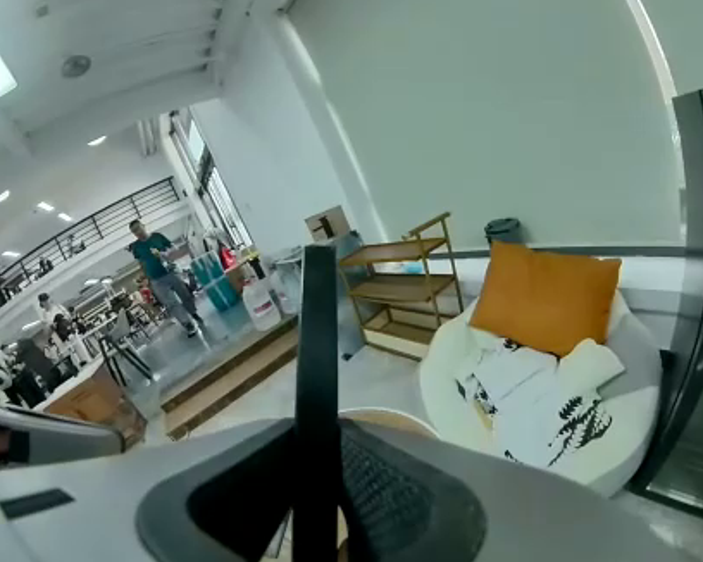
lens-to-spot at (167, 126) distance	493 centimeters
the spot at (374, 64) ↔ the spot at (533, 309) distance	155 centimeters
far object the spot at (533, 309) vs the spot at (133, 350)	The spot at (133, 350)
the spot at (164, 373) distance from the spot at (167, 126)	606 centimeters
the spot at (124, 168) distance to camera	470 centimeters
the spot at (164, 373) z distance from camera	215 centimeters
